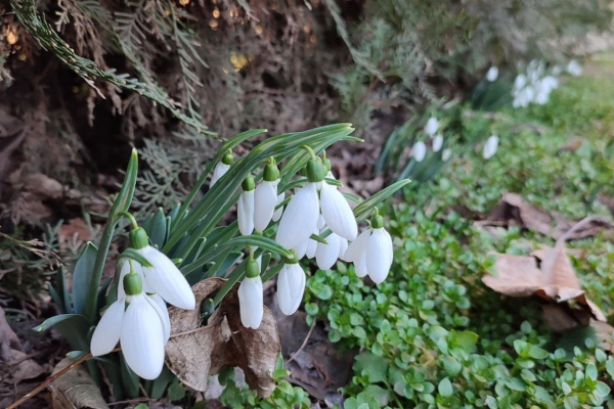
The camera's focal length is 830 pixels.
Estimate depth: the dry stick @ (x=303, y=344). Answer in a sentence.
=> The distance between the lens and the dry stick @ (x=303, y=344) is 33.1 cm.
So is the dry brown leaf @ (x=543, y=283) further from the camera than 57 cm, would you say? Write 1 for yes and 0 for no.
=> 0
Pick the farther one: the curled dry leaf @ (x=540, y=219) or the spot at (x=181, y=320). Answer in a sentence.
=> Comparing the spot at (x=181, y=320) and the curled dry leaf @ (x=540, y=219), the more distant object is the curled dry leaf @ (x=540, y=219).
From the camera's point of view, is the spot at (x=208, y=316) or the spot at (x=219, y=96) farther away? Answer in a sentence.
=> Of the spot at (x=219, y=96) and the spot at (x=208, y=316), the one sitting further away is the spot at (x=219, y=96).
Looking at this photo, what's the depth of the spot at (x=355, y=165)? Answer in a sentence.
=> The distance from the camera to the spot at (x=355, y=165) comes out to 48.4 cm.
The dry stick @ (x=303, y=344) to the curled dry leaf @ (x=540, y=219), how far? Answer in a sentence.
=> Taking depth into account, the dry stick @ (x=303, y=344) and the curled dry leaf @ (x=540, y=219) are 18.3 cm apart.
